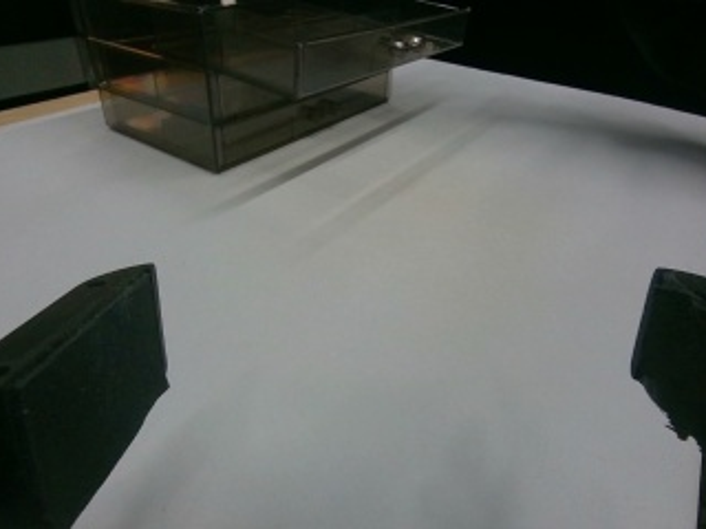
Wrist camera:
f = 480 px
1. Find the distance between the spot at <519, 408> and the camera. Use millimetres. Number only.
188
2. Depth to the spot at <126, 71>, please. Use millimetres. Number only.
340
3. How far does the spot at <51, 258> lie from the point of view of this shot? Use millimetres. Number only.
250
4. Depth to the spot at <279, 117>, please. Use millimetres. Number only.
367
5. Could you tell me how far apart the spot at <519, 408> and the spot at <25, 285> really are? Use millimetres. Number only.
234
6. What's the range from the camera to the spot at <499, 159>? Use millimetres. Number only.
388
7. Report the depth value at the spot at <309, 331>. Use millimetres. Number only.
217
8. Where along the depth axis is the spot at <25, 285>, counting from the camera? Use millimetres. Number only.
231
